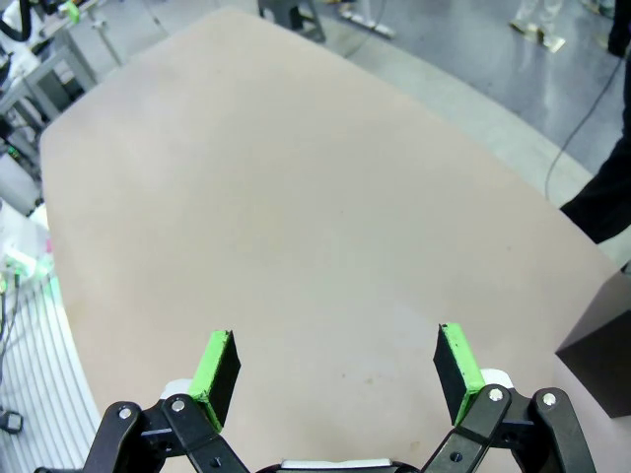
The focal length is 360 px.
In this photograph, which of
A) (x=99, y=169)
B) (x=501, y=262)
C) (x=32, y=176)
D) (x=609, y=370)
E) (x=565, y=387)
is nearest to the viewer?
(x=609, y=370)

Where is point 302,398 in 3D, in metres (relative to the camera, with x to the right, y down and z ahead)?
(-0.013, 0.151, 0.333)

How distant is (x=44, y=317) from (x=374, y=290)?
27.33 inches

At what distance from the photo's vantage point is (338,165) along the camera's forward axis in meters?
0.46

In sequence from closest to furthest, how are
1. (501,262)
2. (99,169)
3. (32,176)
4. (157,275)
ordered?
(501,262) < (157,275) < (99,169) < (32,176)

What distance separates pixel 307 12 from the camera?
212.5 centimetres

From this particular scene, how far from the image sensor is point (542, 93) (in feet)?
5.30

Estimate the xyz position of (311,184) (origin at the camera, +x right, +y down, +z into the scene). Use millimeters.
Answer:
(-6, -77, 452)

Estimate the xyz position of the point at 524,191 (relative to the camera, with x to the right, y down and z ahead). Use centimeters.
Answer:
(26.1, -6.7, 39.5)

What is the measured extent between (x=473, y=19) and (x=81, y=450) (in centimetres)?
300.9

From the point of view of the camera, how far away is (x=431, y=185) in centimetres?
41.9

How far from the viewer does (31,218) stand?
731 millimetres

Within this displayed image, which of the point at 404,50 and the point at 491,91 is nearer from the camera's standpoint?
the point at 491,91

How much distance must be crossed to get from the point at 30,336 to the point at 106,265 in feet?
1.30

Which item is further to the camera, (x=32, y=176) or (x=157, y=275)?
(x=32, y=176)

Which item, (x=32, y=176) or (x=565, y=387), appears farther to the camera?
(x=32, y=176)

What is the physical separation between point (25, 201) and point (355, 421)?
8.279 feet

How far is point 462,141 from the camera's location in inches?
17.42

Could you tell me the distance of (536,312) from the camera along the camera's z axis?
32.6cm

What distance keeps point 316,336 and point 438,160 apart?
0.27 m

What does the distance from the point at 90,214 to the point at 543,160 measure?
1.72 meters

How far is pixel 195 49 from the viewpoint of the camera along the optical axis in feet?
2.28

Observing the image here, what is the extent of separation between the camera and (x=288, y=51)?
2.008 ft
